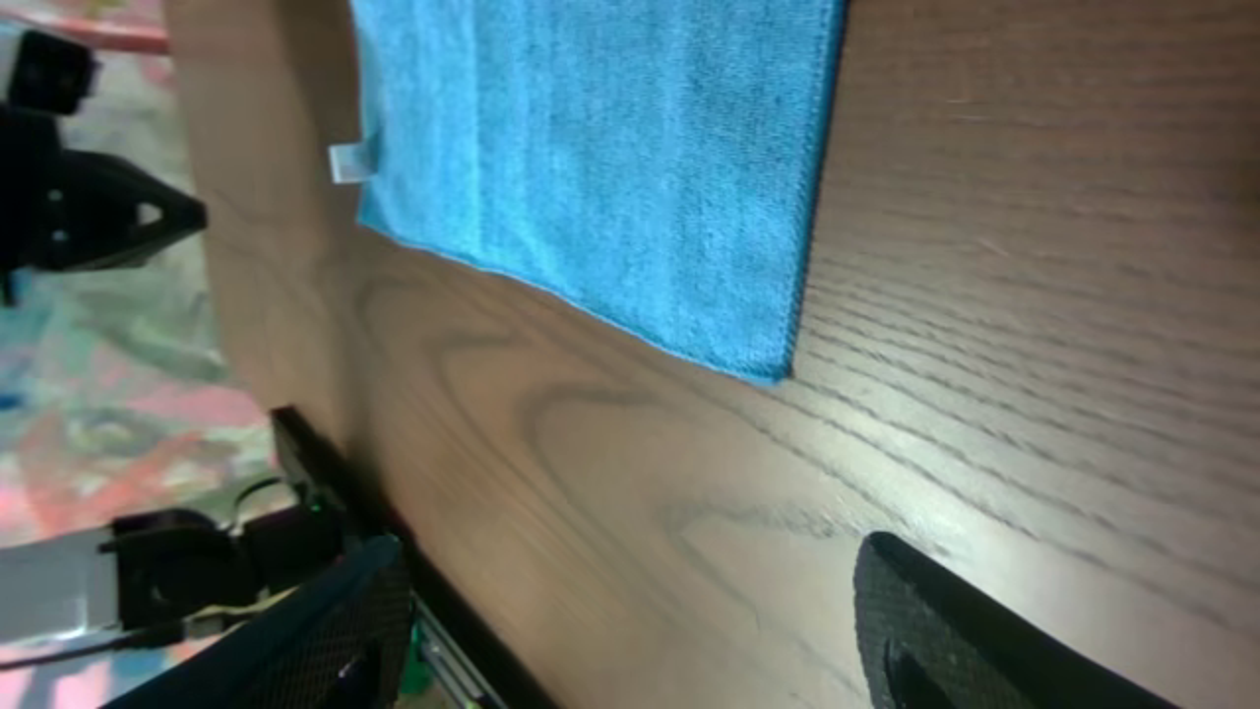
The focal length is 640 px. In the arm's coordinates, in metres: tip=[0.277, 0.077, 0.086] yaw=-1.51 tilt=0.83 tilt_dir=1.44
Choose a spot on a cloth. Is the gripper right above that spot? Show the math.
Cloth: at (597, 128)
Going straight down, the gripper lands at: (918, 414)
Gap right in the image ≈ -0.123 m
Gap up in the image ≈ 0.072 m
Image right, in the arm's axes = (cos(yaw), sin(yaw)) = (cos(-1.51), sin(-1.51)) = (0.061, -0.998)
Image up, in the arm's axes = (-sin(yaw), cos(yaw)) = (0.998, 0.061)
Move = gap right × image right + gap up × image up = -0.123 × (0.061, -0.998) + 0.072 × (0.998, 0.061) = (0.064, 0.127) m
Target = tip + move = (0.277, 0.077) + (0.064, 0.127) = (0.341, 0.204) m
Length of the move = √(0.064² + 0.127²) = 0.142 m
Lined up (within 0.02 m)? 0.142 ≥ 0.02, so no
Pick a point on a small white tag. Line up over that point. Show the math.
Small white tag: at (351, 160)
Going straight down, the gripper lands at: (918, 414)
Gap right in the image ≈ -0.322 m
Gap up in the image ≈ 0.061 m
Image right, in the arm's axes = (cos(yaw), sin(yaw)) = (cos(-1.51), sin(-1.51)) = (0.061, -0.998)
Image up, in the arm's axes = (-sin(yaw), cos(yaw)) = (0.998, 0.061)
Move = gap right × image right + gap up × image up = -0.322 × (0.061, -0.998) + 0.061 × (0.998, 0.061) = (0.041, 0.325) m
Target = tip + move = (0.277, 0.077) + (0.041, 0.325) = (0.318, 0.402) m
Length of the move = √(0.041² + 0.325²) = 0.328 m
Lined up already (within 0.02 m)? 0.328 ≥ 0.02, so no
